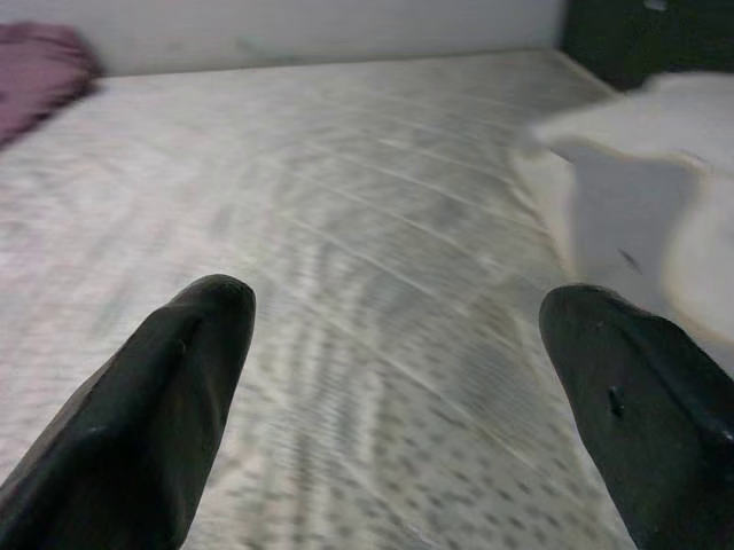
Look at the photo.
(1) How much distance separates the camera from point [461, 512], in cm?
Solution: About 31.5 centimeters.
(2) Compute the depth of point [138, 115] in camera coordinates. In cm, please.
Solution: About 100.6 centimeters.
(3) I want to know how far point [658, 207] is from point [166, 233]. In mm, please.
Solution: About 555 millimeters.
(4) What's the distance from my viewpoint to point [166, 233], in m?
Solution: About 0.617 meters.
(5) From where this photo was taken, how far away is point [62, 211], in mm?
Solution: About 687 millimeters.
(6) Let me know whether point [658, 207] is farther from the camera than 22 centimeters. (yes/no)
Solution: Yes.
